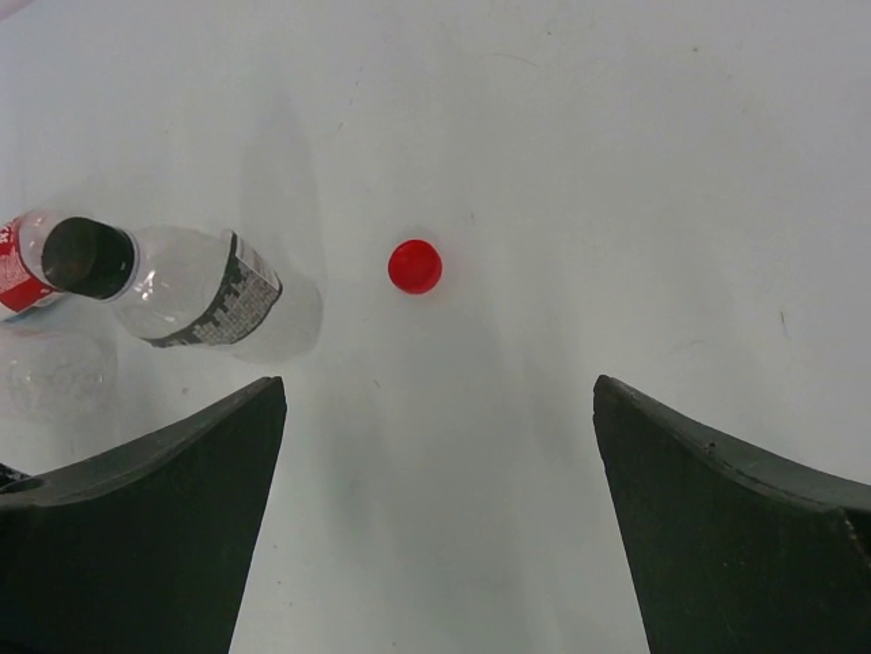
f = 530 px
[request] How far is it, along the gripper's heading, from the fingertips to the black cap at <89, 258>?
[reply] About 0.072 metres
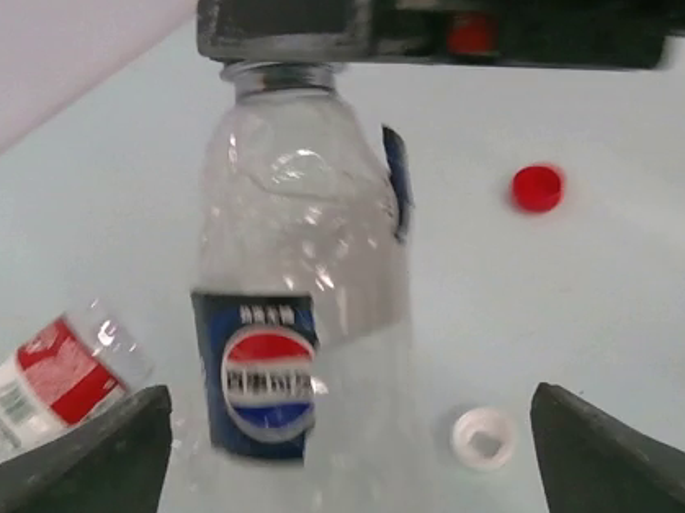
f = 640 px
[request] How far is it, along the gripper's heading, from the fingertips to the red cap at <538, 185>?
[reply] About 0.236 metres
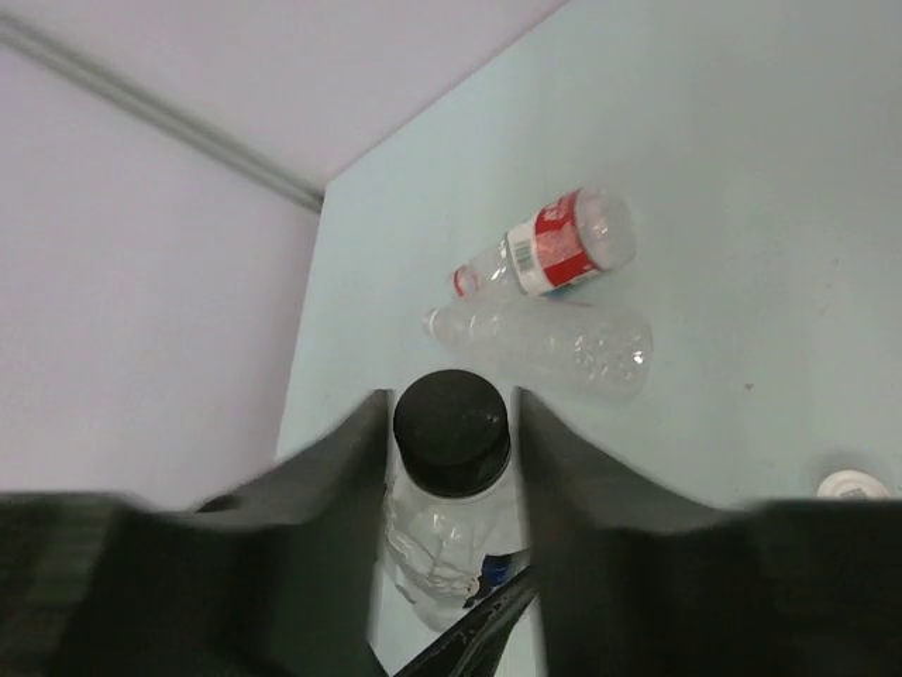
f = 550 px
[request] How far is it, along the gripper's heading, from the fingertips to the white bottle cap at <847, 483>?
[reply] About 0.036 metres
